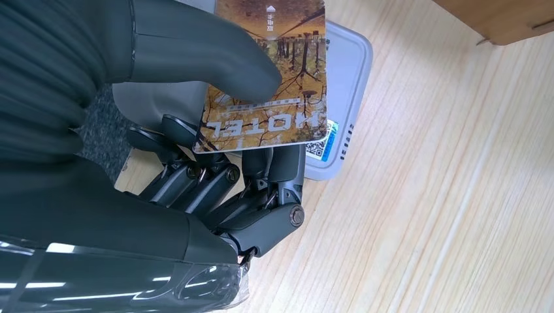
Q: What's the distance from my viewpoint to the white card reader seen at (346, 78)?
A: 0.186 m.
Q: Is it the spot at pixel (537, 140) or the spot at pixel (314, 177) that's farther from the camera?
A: The spot at pixel (537, 140).
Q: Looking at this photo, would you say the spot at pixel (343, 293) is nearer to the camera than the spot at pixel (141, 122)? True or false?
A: False.
